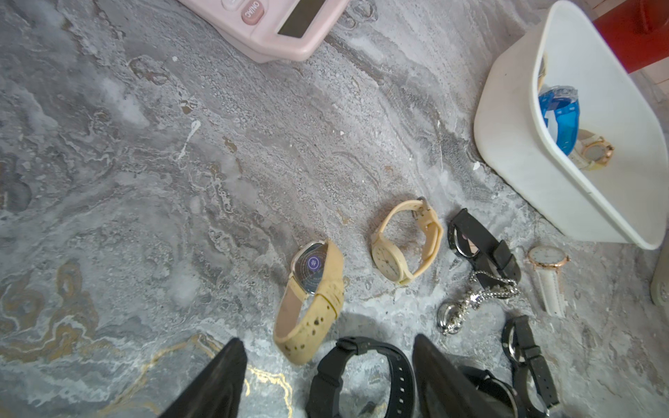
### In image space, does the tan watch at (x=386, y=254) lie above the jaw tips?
yes

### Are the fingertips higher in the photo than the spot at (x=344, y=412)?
yes

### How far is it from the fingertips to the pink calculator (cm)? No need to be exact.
18

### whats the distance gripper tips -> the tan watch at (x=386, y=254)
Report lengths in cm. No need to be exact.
9

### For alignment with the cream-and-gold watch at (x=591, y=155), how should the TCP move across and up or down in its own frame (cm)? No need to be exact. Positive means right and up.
(34, 1)

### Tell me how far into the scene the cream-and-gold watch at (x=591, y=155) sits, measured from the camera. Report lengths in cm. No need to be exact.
30

